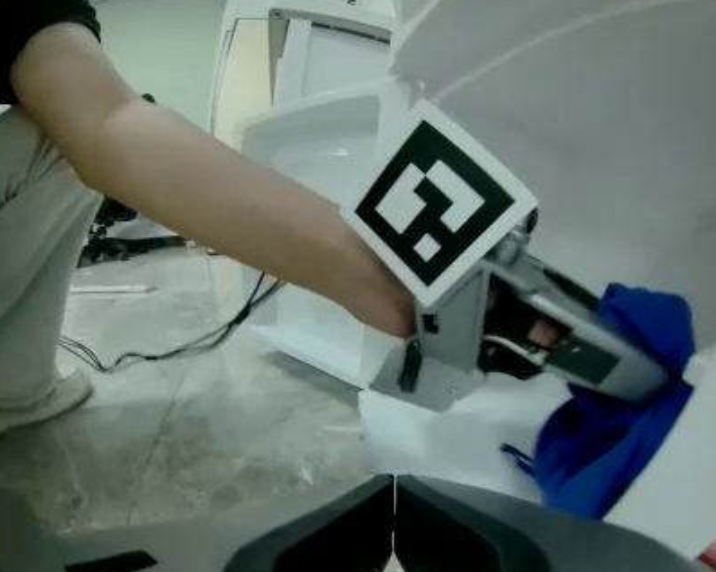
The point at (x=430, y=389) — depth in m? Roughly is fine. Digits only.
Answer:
0.16
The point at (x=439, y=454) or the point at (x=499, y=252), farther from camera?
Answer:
point at (x=439, y=454)
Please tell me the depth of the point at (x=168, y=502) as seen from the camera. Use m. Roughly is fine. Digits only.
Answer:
0.19
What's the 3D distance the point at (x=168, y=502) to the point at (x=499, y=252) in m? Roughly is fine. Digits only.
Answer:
0.35
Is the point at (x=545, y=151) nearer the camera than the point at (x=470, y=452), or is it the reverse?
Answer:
point at (x=470, y=452)
